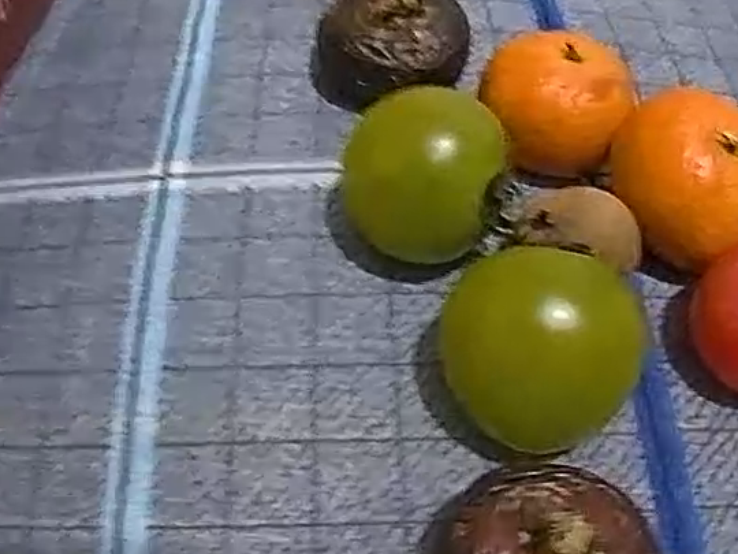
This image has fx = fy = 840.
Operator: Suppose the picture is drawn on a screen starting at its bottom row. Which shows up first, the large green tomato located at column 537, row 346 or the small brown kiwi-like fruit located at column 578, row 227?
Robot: The large green tomato
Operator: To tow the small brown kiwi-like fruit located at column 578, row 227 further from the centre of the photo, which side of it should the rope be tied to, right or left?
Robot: Right
